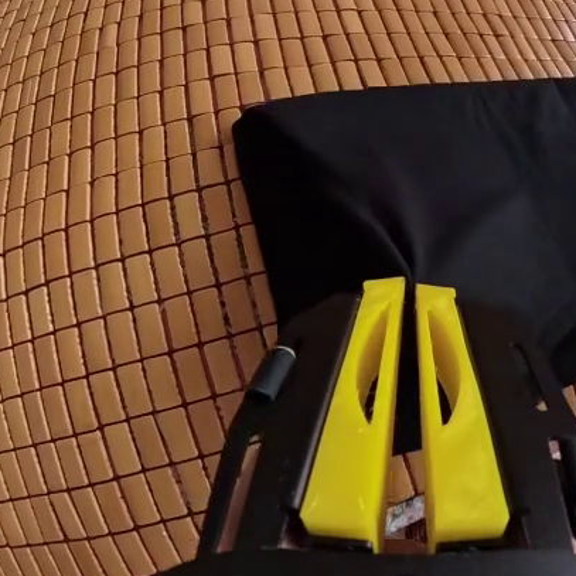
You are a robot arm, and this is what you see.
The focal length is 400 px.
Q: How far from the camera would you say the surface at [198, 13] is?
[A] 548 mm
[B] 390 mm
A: [B] 390 mm
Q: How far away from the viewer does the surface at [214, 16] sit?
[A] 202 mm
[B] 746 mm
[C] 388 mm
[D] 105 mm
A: [C] 388 mm
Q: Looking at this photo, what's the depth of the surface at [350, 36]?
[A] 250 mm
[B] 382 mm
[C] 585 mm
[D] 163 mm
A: [B] 382 mm
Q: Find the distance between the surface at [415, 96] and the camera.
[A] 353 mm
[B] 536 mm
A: [A] 353 mm
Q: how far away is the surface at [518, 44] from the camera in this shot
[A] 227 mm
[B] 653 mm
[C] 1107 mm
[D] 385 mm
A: [D] 385 mm
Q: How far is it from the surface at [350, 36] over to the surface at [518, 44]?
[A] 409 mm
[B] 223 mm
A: [B] 223 mm
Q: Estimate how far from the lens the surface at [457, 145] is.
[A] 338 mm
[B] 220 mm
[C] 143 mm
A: [A] 338 mm
